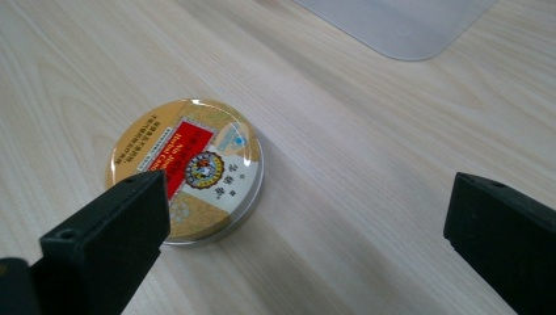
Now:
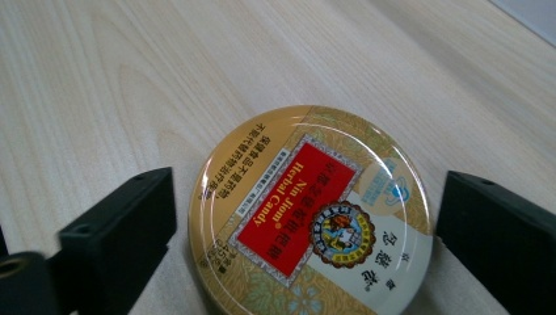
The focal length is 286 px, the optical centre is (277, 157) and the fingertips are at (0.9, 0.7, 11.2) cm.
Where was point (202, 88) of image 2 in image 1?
[125, 104]
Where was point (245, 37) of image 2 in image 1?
[156, 65]
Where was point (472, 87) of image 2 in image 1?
[314, 77]
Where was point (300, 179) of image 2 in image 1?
[179, 143]
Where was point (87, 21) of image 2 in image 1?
[34, 69]
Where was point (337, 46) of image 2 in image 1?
[222, 63]
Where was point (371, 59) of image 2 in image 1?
[245, 68]
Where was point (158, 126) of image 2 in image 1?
[92, 134]
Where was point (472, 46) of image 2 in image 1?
[314, 51]
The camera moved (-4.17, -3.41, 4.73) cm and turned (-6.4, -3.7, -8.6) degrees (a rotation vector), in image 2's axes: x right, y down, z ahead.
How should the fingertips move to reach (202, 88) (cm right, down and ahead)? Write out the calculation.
In image 1: (125, 104)
Lens distortion: small
Without the rotation = (125, 104) rotated by (6.4, 3.7, 8.6) degrees = (155, 51)
Parallax in x = 155 - 202 = -47 px
Pixels from centre = 155 - 277 = -122 px
Depth = (focal length * move right - pixels from centre * move ahead) / parallax = (286 * (-4.17) - (-122) * 4.73) / (-47) = (-1192.62 - (-577.06)) / (-47) = -615.56 / (-47) = 13.1 cm
Right of the camera = (x - centre x) * depth / focal length = (202 - 277) * 13.1 / 286 = -3.4 cm
Down from the camera = (y - centre y) * depth / focal length = (88 - 157) * 13.1 / 286 = -3.2 cm
From the fingertips = (right, down, depth) - fingertips = (-3.4, -3.2, 13.1) - (0.9, 0.7, 11.2) = (-4.3, -3.9, 1.9) cm
Would closing now pinch that exact spot? no
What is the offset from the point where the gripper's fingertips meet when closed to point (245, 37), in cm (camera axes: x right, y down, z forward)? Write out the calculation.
In image 1: (156, 65)
Lens distortion: small
Without the rotation = (156, 65) rotated by (6.4, 3.7, 8.6) degrees = (190, 15)
Parallax in x = 190 - 245 = -55 px
Pixels from centre = 190 - 277 = -87 px
Depth = (focal length * move right - pixels from centre * move ahead) / parallax = (286 * (-4.17) - (-87) * 4.73) / (-55) = (-1192.62 - (-411.51)) / (-55) = -781.11 / (-55) = 14.2 cm
Right of the camera = (x - centre x) * depth / focal length = (245 - 277) * 14.2 / 286 = -1.6 cm
Down from the camera = (y - centre y) * depth / focal length = (37 - 157) * 14.2 / 286 = -6.0 cm
From the fingertips = (right, down, depth) - fingertips = (-1.6, -6.0, 14.2) - (0.9, 0.7, 11.2) = (-2.5, -6.7, 3.0) cm
Would closing now pinch that exact spot? no
